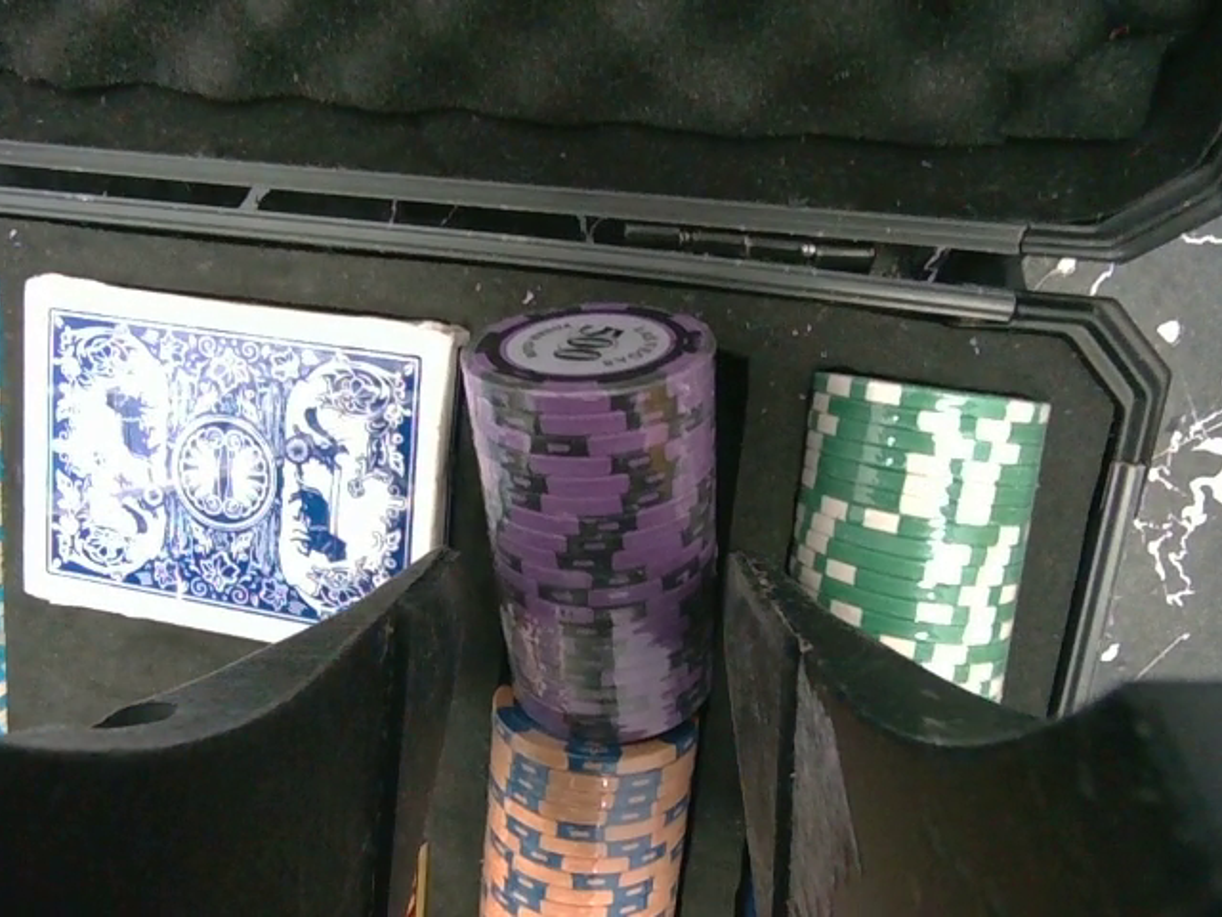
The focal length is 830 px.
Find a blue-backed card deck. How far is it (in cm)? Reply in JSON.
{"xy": [239, 425], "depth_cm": 15.6}
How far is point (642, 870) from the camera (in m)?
0.151
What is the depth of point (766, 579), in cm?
12.3
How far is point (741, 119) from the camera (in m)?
0.140
